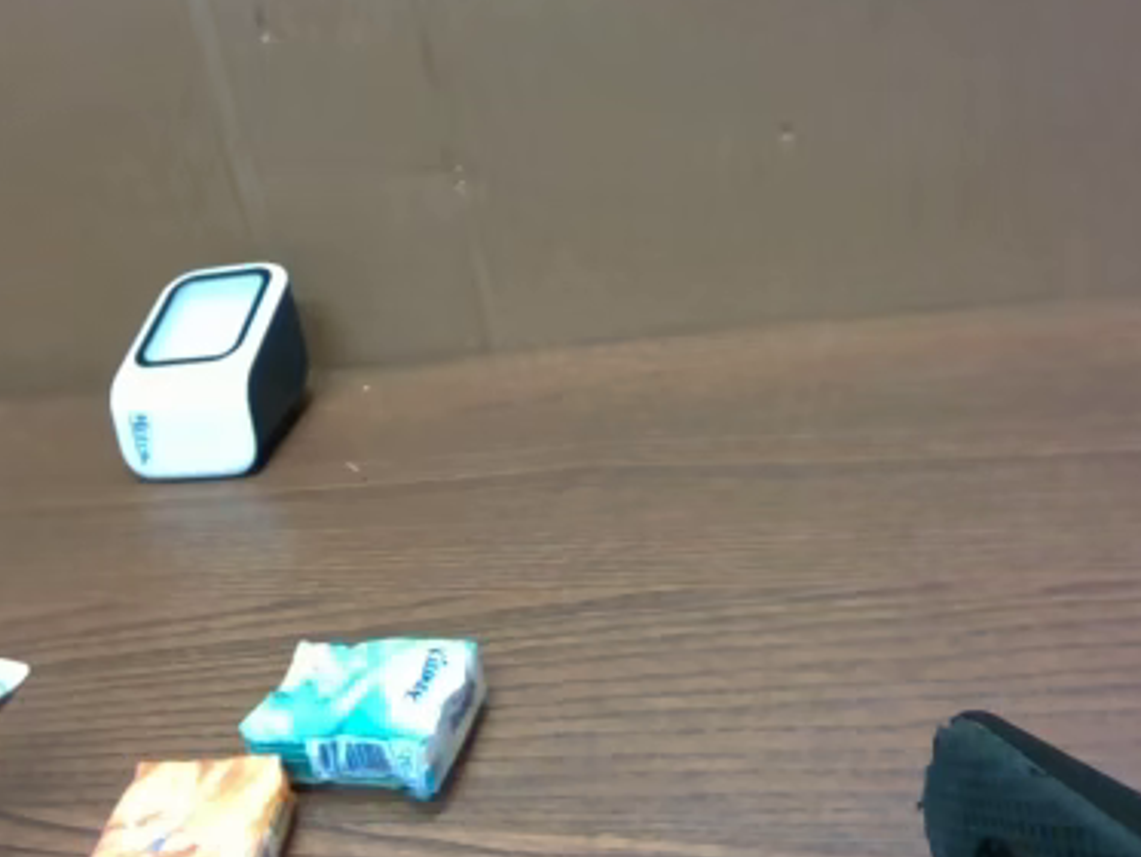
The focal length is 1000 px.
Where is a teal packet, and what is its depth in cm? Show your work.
Pixel: (365, 717)
Endpoints: (256, 709), (473, 720)
Apparent size = √((473 - 256)² + (720 - 709)²) = 217 px
Physical size ≈ 7.4 cm
Depth = focal length × physical size / apparent size = 1000 × 7.4 / 217 = 34.1 cm
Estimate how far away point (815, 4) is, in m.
0.517
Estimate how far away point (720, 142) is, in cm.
56.2
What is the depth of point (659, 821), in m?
0.301
